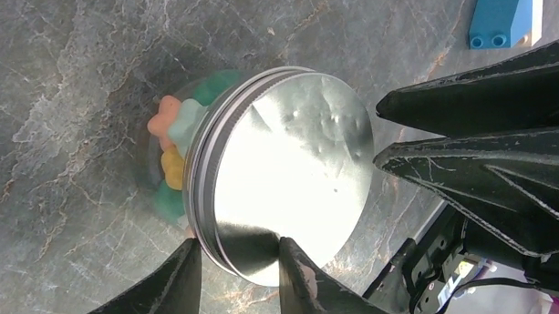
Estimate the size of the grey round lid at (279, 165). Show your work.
True size ≈ 7.5 cm
Opposite edges: (247, 279), (307, 70)
Apparent size = √((307 − 247)² + (279 − 70)²) = 217 px
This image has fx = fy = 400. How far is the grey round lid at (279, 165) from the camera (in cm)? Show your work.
Distance = focal length × true size / apparent size = 400 × 7.5 / 217 = 13.8 cm
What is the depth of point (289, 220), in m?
0.14
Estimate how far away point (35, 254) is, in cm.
15.9
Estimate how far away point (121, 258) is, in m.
0.18
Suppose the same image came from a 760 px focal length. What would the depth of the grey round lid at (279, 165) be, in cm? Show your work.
Distance = focal length × true size / apparent size = 760 × 7.5 / 217 = 26.3 cm
